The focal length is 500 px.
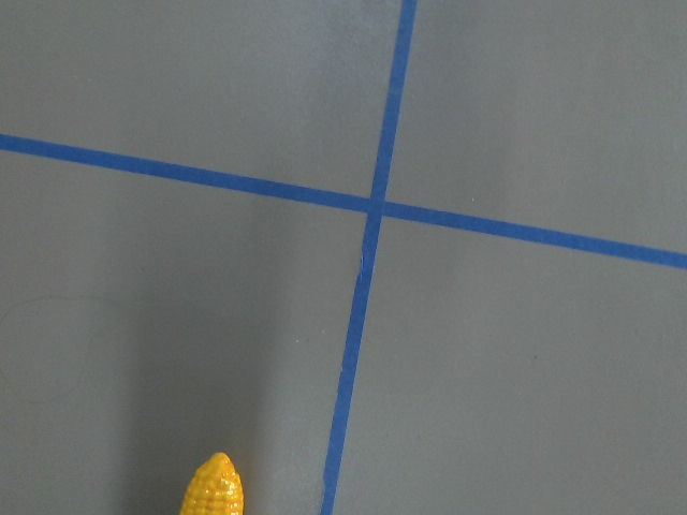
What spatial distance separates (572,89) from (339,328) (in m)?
0.232

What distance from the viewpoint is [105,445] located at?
324 millimetres

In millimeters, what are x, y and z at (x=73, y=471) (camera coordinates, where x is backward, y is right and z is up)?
(-323, -177, -141)

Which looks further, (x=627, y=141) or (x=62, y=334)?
(x=627, y=141)

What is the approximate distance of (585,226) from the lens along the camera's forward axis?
0.344 meters

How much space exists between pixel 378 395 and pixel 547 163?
0.197 meters

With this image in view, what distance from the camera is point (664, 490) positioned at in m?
0.342

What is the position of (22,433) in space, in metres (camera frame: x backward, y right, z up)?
(-0.322, -0.210, -0.117)

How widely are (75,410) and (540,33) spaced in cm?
40.5

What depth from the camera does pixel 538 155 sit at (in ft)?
1.124

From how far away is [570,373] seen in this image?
34.1 cm

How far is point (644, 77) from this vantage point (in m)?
0.347

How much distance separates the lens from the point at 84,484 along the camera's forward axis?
0.323 metres

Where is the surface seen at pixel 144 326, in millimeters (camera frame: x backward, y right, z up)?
(-327, -132, -47)

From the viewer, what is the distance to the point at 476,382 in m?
0.337

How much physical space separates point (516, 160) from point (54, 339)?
333mm

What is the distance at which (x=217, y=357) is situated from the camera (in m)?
0.329

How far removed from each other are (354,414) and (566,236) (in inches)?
7.46

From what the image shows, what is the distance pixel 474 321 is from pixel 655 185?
16.0cm
